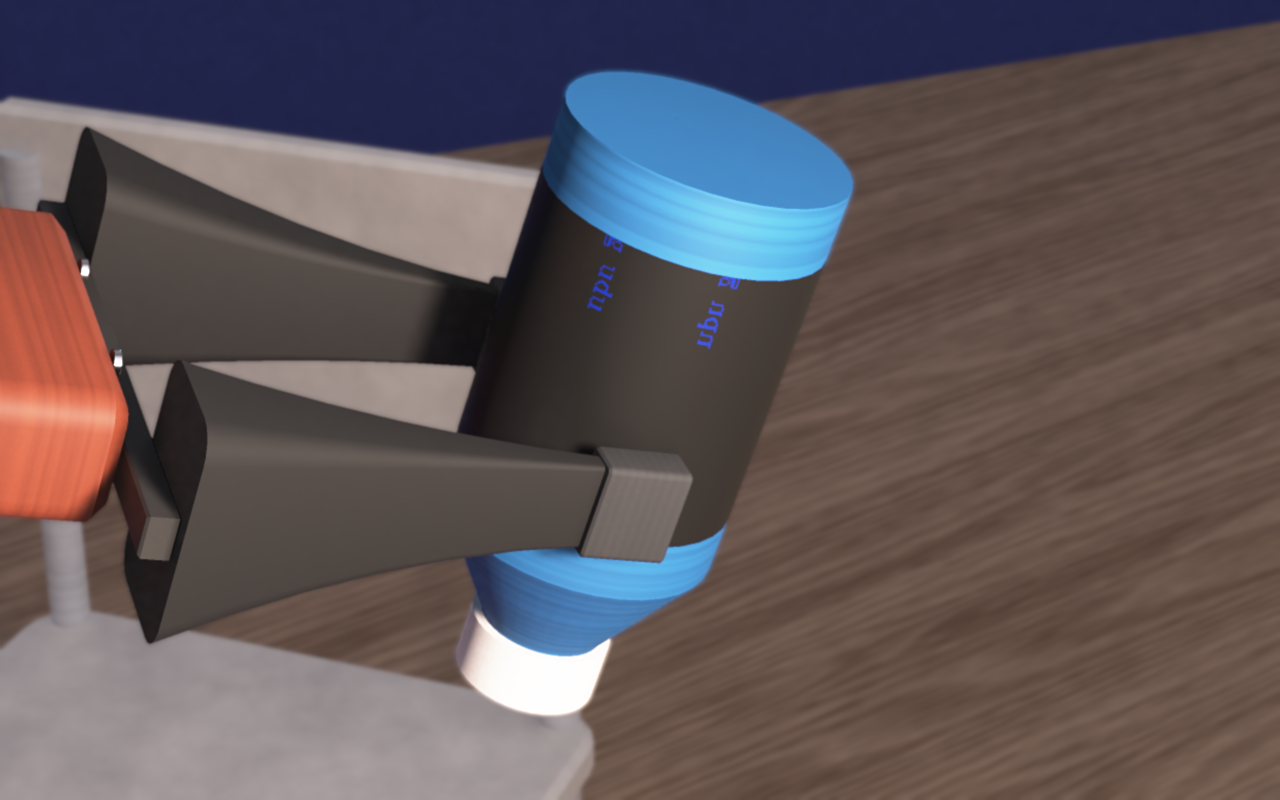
Comparing the bottle at (640, 346) and the spot at (1273, 122), the more distant object is the spot at (1273, 122).
Comparing the spot at (811, 181) and the spot at (1001, 151), the more distant object is the spot at (1001, 151).
Comparing the spot at (450, 662) and the spot at (644, 335), the more distant object is the spot at (450, 662).
A string stretched from the spot at (236, 750) to the bottle at (640, 346) would measure 1.32 metres.
The spot at (236, 750) has a depth from the camera of 1.76 metres.
The 3D distance between the spot at (1273, 122) and the spot at (644, 335) comes to 3.84 metres.
